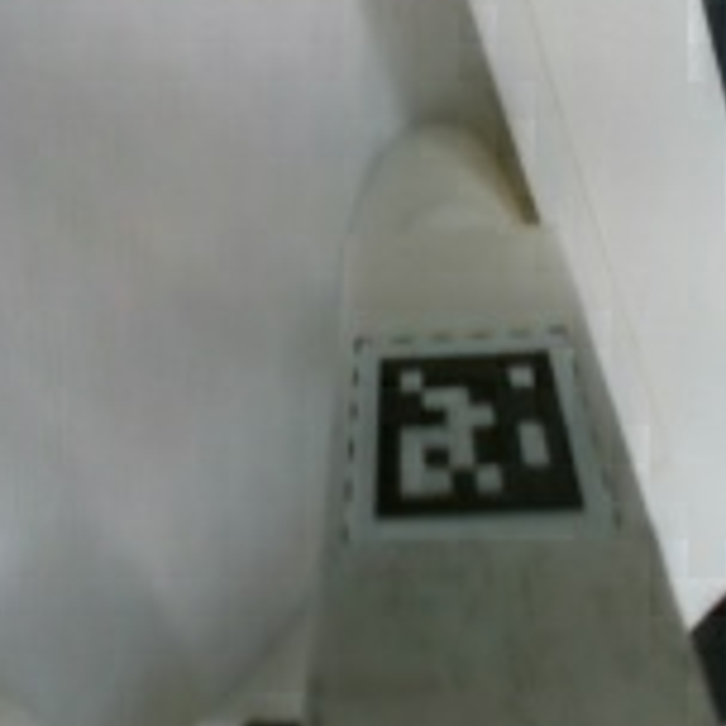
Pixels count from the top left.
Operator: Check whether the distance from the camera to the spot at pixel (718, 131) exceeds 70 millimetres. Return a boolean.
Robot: true
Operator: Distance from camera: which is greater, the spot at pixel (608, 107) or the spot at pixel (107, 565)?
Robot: the spot at pixel (107, 565)
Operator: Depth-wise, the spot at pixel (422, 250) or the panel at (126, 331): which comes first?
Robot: the spot at pixel (422, 250)
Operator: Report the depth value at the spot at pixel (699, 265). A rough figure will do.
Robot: 110 millimetres
